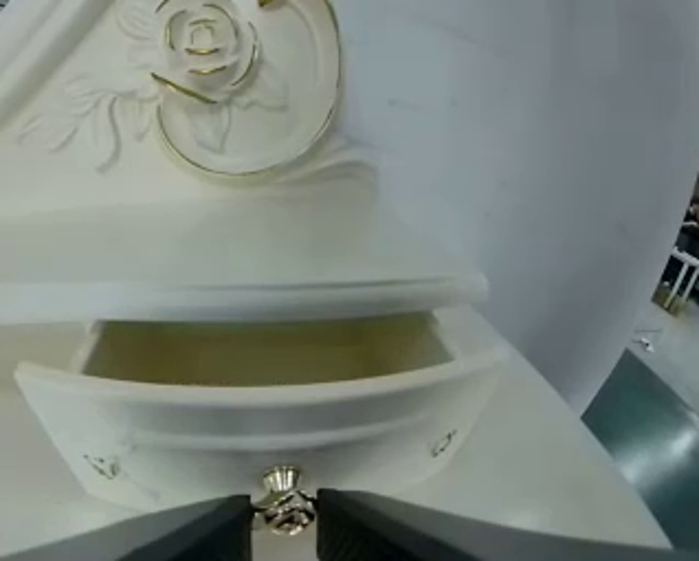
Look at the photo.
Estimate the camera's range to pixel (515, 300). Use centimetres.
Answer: around 39.8 centimeters
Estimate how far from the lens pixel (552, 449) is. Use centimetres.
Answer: around 18.2 centimeters
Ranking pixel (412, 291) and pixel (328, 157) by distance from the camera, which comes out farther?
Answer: pixel (328, 157)
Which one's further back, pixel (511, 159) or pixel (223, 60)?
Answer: pixel (511, 159)
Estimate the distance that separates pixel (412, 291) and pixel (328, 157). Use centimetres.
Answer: around 13.9 centimeters
